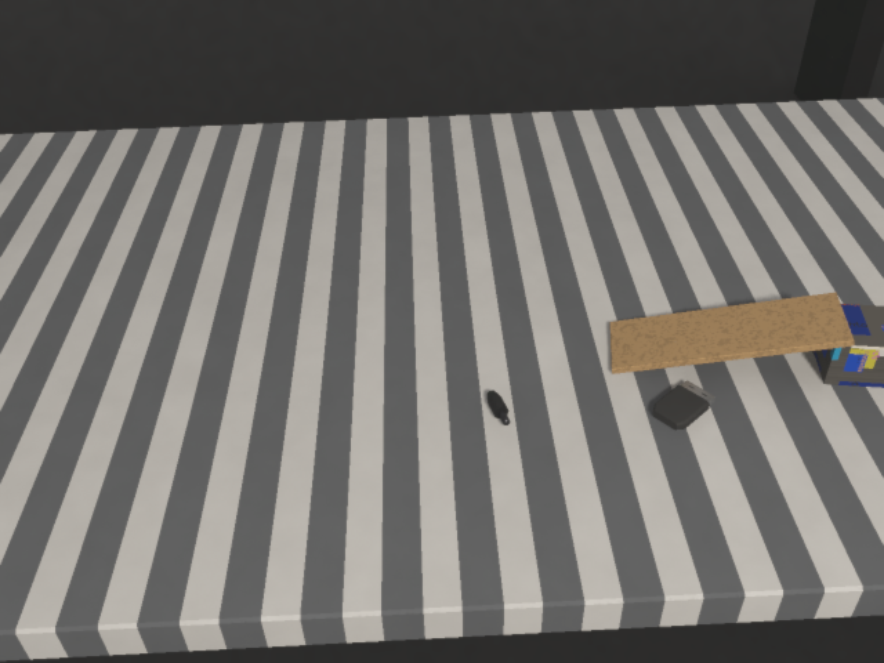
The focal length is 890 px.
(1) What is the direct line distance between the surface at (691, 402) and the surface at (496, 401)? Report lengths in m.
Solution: 0.136
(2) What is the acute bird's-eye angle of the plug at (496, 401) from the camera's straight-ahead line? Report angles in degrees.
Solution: 17
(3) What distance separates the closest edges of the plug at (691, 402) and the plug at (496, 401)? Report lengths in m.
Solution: 0.100
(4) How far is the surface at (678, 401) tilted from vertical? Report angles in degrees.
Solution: 90
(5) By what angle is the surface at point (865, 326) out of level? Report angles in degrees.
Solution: 0
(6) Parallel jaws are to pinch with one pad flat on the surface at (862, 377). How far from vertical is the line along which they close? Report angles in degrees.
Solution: 90
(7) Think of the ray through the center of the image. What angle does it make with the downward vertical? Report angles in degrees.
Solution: 51
